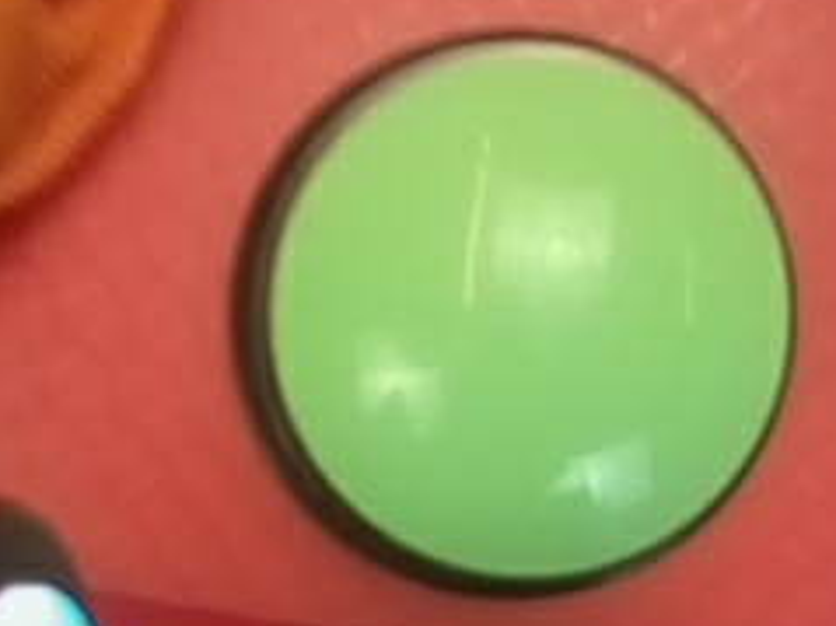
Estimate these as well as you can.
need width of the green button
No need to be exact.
75 mm

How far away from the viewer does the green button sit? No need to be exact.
150 mm

